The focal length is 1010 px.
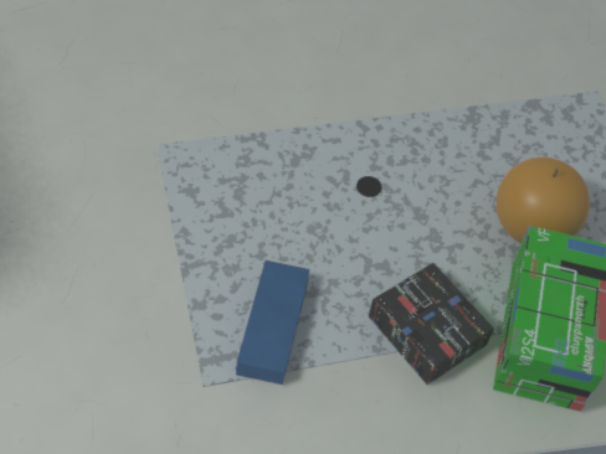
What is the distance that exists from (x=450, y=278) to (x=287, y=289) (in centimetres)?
15.0

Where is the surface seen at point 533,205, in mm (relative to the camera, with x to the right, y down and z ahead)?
(199, -19, 860)

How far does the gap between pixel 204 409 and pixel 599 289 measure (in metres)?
0.335

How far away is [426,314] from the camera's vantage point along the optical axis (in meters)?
0.830

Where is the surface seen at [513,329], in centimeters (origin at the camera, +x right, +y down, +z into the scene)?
(16.7, 8.1, 79.1)

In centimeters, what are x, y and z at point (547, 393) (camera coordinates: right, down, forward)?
(19.8, 13.6, 80.9)

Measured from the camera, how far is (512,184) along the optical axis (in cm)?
87.7

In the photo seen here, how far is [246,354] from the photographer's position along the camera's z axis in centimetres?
80.7

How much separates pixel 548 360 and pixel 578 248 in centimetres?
11.5

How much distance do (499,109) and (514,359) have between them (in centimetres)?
32.5

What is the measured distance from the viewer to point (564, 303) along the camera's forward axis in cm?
80.6

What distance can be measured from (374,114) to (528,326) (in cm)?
30.4

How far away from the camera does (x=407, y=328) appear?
0.821 meters

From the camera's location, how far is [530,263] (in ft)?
2.714

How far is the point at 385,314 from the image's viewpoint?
0.828 m

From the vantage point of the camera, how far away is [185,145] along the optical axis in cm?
95.8

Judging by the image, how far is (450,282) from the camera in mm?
850
